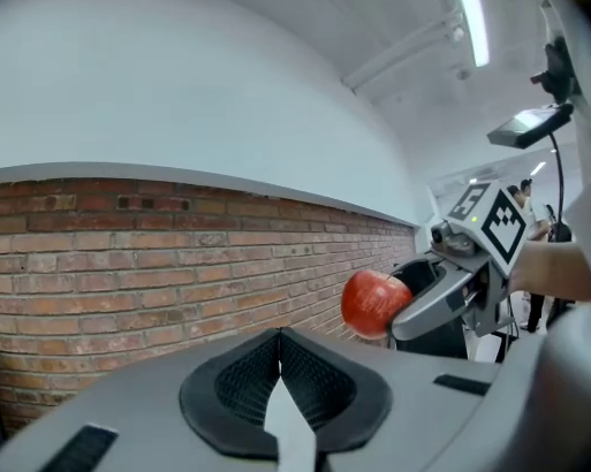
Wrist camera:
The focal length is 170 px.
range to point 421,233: 2.621 meters.
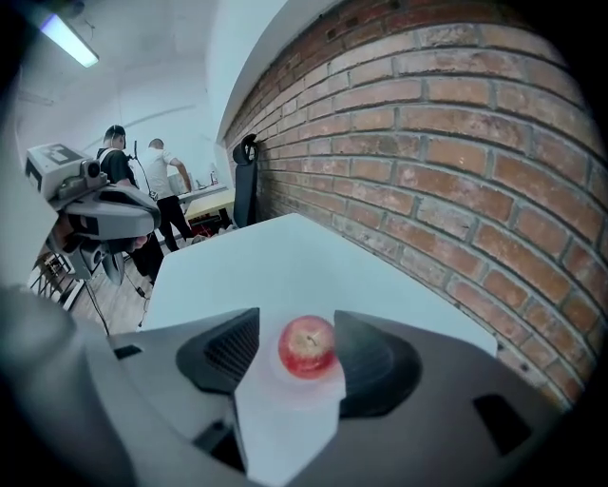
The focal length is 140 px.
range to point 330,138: 0.363 meters.
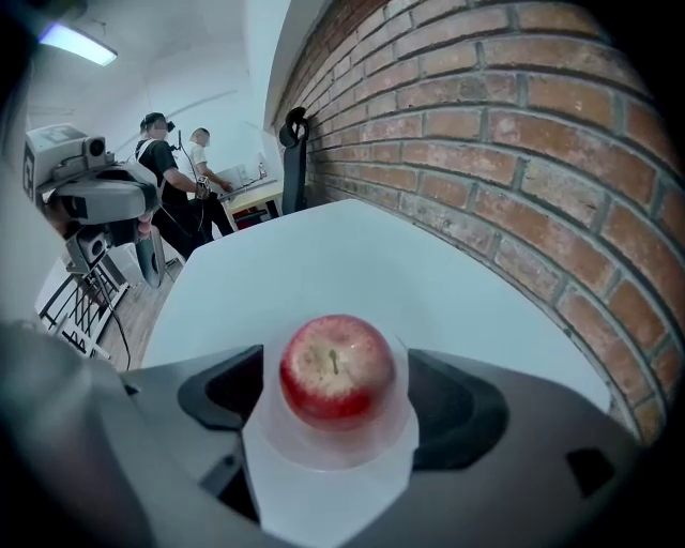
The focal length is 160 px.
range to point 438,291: 0.210 meters.
